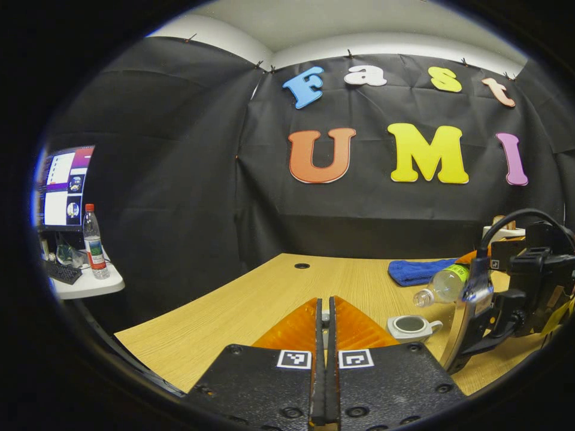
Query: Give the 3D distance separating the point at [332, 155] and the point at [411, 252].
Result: My estimate is 22.0 inches.
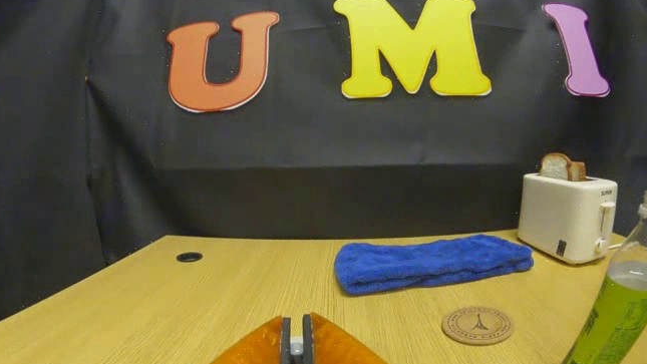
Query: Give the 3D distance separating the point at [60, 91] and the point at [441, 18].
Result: My estimate is 39.7 inches.
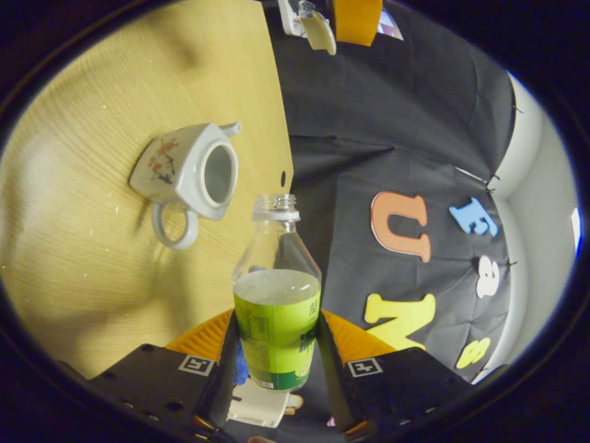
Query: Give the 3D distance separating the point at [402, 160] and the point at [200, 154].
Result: My estimate is 43.0 inches.
